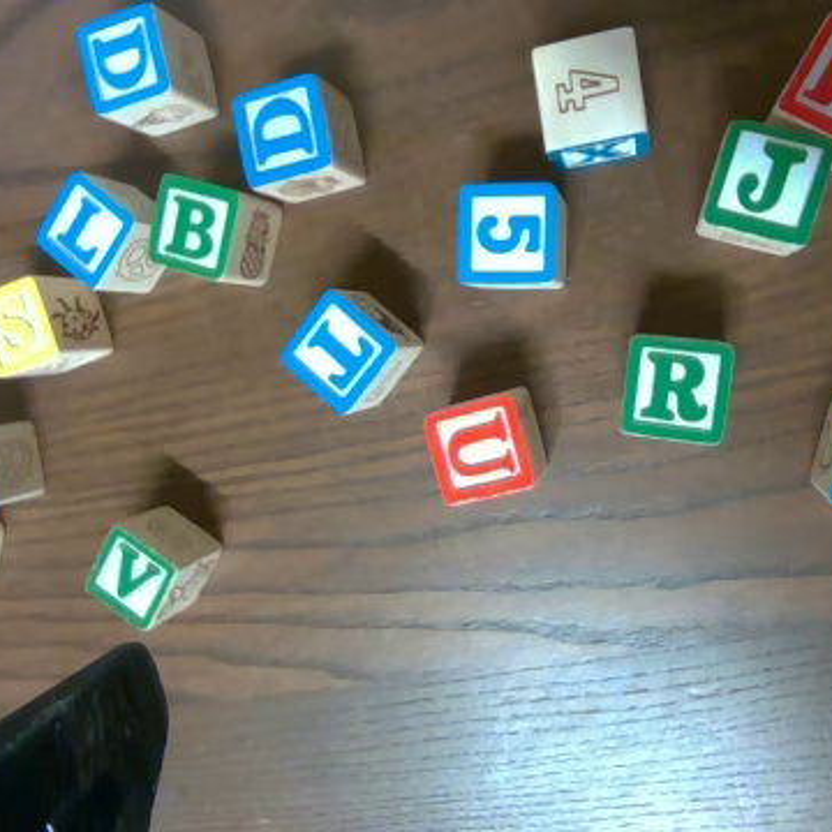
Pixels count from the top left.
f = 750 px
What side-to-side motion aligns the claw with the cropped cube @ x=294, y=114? 2.5 in left, more or less.
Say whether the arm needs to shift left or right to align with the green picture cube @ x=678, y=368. Confirmed: right.
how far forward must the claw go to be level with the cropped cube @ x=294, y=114 7.1 in or so.
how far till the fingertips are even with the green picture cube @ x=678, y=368 I'd say 5.2 in.
